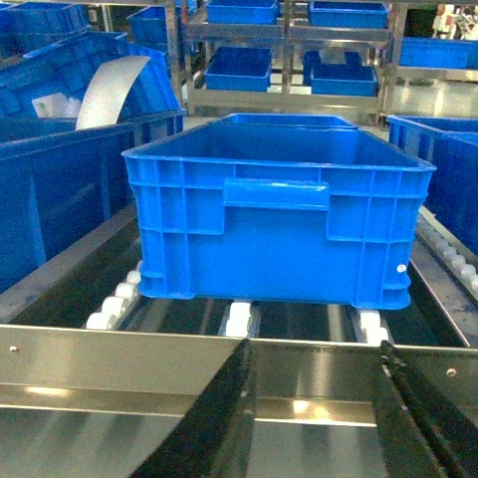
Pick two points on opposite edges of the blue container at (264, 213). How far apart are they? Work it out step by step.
True size: about 28.8 cm
Opposite edges: (138, 207), (415, 221)
Size in pixels = sqrt((415 - 138)^2 + (221 - 207)^2) = 277 px
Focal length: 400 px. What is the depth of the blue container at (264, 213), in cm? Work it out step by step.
Depth = focal length * true size / size in pixels = 400 * 28.8 / 277 = 41.6 cm
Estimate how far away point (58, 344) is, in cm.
37.0
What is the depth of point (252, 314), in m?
0.463
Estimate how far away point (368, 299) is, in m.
0.447
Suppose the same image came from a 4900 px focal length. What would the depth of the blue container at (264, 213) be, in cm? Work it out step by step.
Depth = focal length * true size / size in pixels = 4900 * 28.8 / 277 = 509.5 cm
